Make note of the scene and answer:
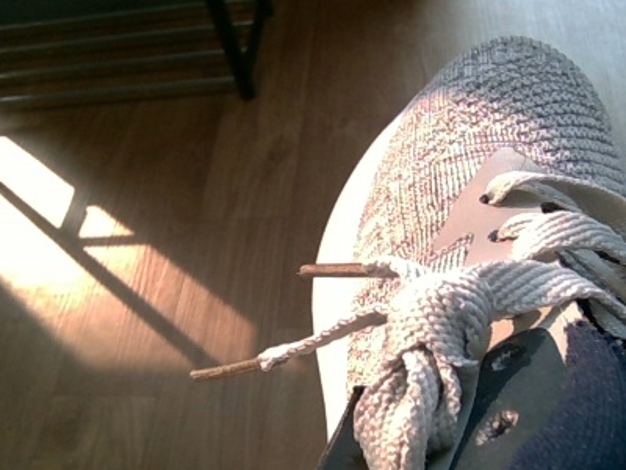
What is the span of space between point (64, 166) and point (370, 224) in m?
0.761

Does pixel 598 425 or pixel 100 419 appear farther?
pixel 100 419

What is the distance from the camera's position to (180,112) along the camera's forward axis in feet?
2.797

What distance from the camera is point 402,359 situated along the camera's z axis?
7.7cm

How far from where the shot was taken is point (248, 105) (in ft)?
2.733

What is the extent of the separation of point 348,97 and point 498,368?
0.747m

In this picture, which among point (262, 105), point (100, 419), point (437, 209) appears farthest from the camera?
point (262, 105)

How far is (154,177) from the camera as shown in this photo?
0.782m

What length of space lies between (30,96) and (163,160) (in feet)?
0.862

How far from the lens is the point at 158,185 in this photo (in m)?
0.773

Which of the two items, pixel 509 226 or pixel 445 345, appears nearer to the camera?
pixel 445 345

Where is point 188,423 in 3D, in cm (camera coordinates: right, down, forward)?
(-11.5, 17.6, 57.6)

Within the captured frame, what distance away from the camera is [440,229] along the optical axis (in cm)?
12.6

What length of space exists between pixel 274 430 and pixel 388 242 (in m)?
0.457

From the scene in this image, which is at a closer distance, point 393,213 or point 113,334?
point 393,213

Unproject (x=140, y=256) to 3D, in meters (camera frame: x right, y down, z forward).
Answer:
(-0.194, 0.024, 0.709)

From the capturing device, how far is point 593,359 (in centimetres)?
7.6

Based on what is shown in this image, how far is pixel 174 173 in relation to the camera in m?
0.781

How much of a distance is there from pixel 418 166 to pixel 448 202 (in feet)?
0.069

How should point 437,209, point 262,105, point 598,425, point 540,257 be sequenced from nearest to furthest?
point 598,425 < point 540,257 < point 437,209 < point 262,105

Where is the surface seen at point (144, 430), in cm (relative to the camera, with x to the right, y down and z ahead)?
(-15.7, 18.3, 58.0)

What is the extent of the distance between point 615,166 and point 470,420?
87 millimetres

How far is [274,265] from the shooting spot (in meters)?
0.663
